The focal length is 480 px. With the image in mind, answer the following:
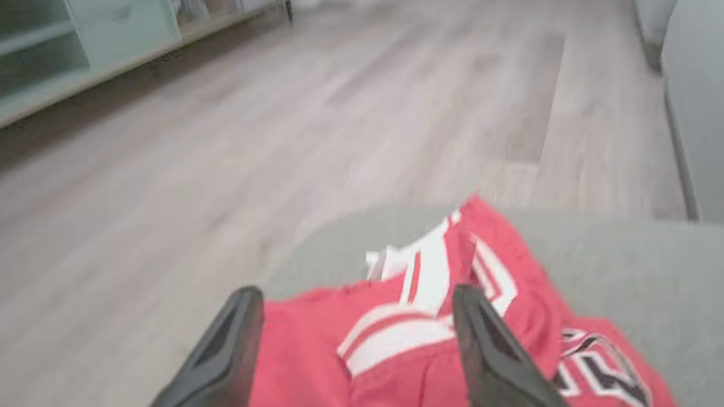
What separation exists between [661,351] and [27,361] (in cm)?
91.1

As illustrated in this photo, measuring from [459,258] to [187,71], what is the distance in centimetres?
222.8

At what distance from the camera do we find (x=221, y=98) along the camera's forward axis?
5.969ft

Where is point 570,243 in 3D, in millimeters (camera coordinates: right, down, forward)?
(132, 26, 300)

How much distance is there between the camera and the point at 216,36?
2732mm

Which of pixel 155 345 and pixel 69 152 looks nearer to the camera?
pixel 155 345

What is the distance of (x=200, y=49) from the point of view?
8.325 feet

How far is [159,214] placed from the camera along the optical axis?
1136 mm

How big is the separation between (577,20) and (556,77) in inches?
30.30

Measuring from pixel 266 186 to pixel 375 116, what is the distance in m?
0.474

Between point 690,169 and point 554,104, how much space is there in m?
0.654

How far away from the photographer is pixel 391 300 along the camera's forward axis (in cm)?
21.7

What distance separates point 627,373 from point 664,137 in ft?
4.059

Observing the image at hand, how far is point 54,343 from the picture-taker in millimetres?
789

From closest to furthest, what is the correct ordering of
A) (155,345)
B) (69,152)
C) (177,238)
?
(155,345) → (177,238) → (69,152)

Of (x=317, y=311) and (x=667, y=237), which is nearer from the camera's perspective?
(x=317, y=311)

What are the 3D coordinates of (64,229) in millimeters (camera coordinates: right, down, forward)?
(-715, 63, 1121)

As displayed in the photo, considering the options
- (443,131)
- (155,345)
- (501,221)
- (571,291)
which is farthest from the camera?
(443,131)

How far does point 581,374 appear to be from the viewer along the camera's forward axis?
16.0 cm

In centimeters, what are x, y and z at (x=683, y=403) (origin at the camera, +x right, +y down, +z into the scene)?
(13.4, 8.3, 18.7)

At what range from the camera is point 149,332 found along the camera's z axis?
0.788 meters

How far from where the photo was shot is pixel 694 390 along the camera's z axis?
19.2 centimetres

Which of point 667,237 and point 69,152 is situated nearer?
point 667,237
